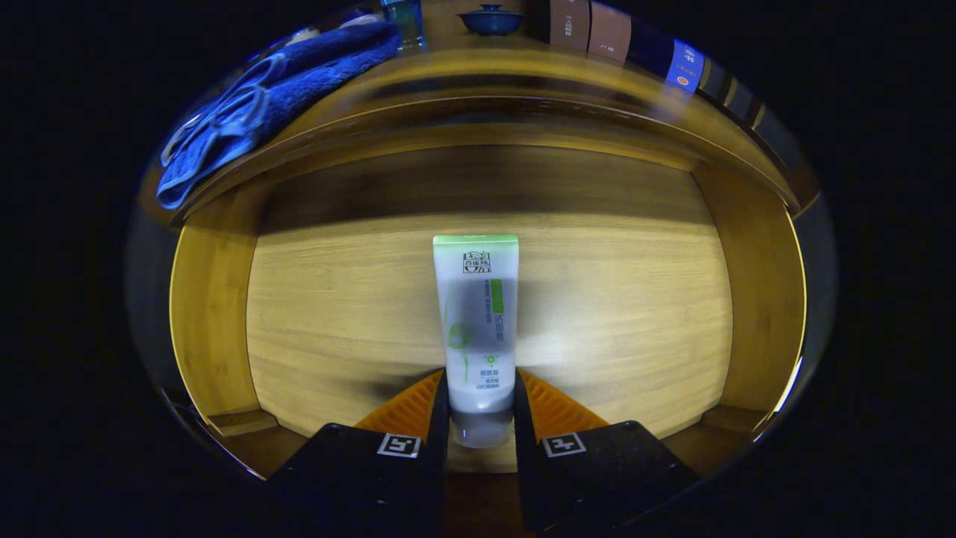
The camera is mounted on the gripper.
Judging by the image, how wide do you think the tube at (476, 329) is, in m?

Around 0.035 metres, I'd say.

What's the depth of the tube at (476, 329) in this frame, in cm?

It's about 11.4 centimetres away.

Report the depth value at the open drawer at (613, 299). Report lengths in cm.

Depth: 15.5 centimetres.

